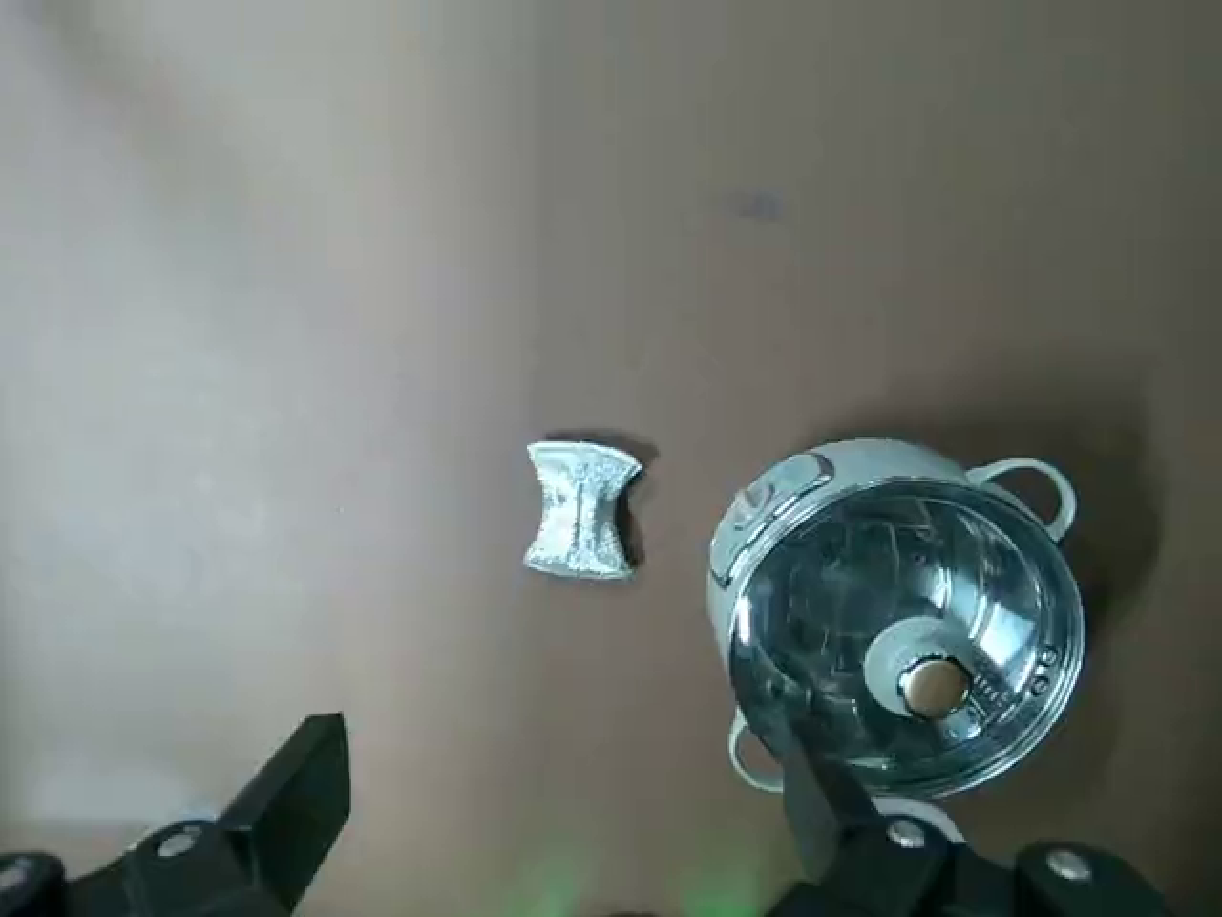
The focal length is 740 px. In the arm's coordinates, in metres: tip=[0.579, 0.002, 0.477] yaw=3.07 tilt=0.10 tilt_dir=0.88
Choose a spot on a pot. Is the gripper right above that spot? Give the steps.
Pot: pixel (900, 631)
Going straight down, the gripper lands at: (638, 415)
Offset right in the picture ≈ 0.171 m
Offset up in the picture ≈ -0.113 m
Picture right, in the arm's axes = (cos(yaw), sin(yaw)) = (cos(3.07), sin(3.07)) = (-0.997, 0.072)
Picture up, in the arm's axes = (-sin(yaw), cos(yaw)) = (-0.072, -0.997)
Move = offset right × picture right + offset up × picture up = 0.171 × (-0.997, 0.072) + (-0.113) × (-0.072, -0.997) = (-0.162, 0.125) m
Goal = tip + move = (0.579, 0.002) + (-0.162, 0.125) = (0.417, 0.127) m
Distance to move = √((-0.162)² + 0.125²) = 0.205 m
Lined up (within 0.02 m)? 0.205 ≥ 0.02, so no
